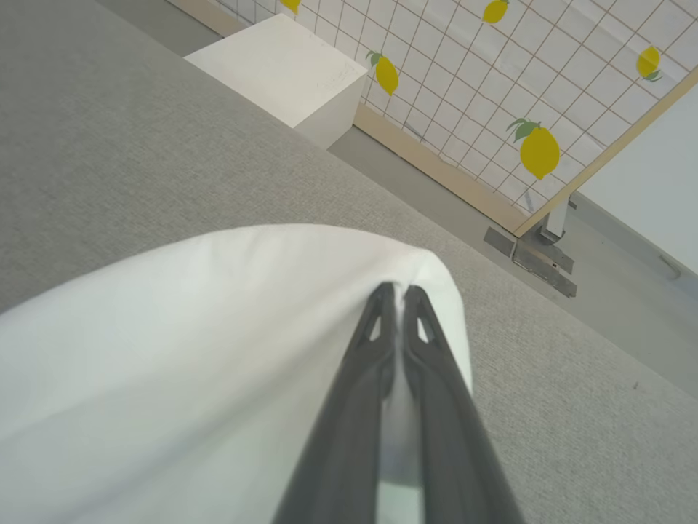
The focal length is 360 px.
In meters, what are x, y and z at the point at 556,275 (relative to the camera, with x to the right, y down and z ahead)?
(0.488, 0.032, 0.798)

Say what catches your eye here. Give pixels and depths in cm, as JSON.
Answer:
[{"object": "white cloth", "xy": [174, 350], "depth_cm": 15.4}, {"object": "white box", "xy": [283, 73], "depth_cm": 65.1}]

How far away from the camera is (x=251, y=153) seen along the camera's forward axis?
271mm

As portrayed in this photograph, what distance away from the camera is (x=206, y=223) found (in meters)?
0.230

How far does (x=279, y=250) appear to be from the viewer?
0.154 metres

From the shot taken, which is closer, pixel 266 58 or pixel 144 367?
pixel 144 367

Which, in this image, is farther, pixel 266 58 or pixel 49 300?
pixel 266 58

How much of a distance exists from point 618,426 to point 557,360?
0.061 metres

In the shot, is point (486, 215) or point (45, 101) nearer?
point (45, 101)

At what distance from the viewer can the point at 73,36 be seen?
28.3 centimetres

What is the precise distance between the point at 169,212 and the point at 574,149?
0.653 metres

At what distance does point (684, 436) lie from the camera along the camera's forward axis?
0.248m

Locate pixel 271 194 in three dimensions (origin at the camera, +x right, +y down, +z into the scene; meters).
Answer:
(-0.053, -0.047, 0.256)

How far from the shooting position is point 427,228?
11.23 inches

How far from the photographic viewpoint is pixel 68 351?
148mm

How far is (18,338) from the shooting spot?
0.144 meters

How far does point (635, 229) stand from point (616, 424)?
0.773 m

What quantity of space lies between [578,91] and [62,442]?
0.706 metres
